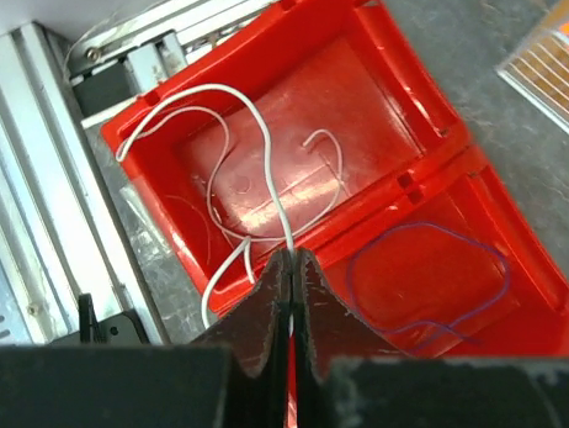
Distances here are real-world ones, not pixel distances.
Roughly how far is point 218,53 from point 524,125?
205mm

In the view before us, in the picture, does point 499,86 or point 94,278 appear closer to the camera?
point 499,86

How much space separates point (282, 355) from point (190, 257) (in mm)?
194

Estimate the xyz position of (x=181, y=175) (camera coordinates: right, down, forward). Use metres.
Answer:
(-0.067, -0.025, 0.316)

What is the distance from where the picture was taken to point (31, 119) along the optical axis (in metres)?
0.34

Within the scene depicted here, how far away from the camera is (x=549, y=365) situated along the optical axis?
0.108 feet

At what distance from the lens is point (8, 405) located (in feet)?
0.11

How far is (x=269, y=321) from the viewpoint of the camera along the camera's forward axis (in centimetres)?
9.2

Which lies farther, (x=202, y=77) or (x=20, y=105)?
(x=20, y=105)

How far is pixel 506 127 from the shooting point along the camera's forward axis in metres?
0.32

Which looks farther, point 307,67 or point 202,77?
point 307,67

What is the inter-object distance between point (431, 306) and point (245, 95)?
0.608 ft

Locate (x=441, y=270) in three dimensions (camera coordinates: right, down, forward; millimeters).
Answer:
(105, 38, 320)

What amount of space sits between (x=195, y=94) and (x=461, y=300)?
21.4cm

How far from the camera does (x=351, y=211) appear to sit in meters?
0.25

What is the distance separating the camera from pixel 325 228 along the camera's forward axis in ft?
0.82

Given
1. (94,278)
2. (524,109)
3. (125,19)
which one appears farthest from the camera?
(125,19)

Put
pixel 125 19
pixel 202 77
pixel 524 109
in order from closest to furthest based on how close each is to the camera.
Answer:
pixel 202 77 → pixel 524 109 → pixel 125 19

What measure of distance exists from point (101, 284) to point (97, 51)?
0.575 feet

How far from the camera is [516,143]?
0.32 metres

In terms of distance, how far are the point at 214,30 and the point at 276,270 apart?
0.912 ft

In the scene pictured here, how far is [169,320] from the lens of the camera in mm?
341

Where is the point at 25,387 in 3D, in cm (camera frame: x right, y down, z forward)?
(-1.7, 1.2, 3.3)
